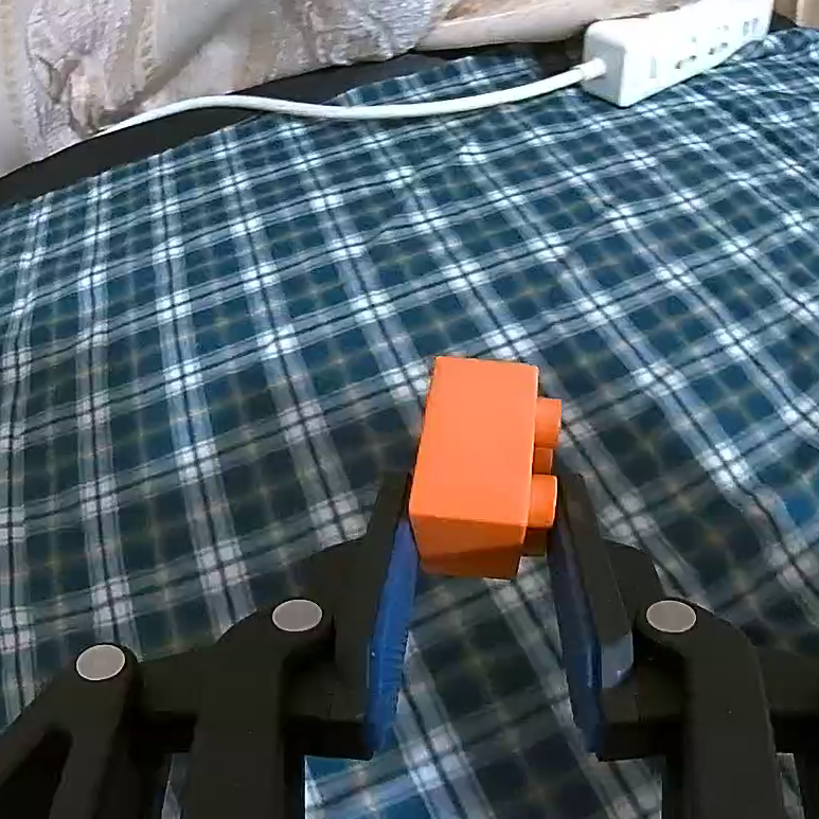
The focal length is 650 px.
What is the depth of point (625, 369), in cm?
22.1
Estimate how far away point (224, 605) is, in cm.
16.2
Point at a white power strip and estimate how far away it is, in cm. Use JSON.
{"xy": [650, 54], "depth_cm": 34.0}
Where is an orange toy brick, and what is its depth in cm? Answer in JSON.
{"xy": [485, 490], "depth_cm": 10.2}
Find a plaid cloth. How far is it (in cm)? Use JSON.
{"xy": [96, 417], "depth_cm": 20.7}
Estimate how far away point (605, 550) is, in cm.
9.6
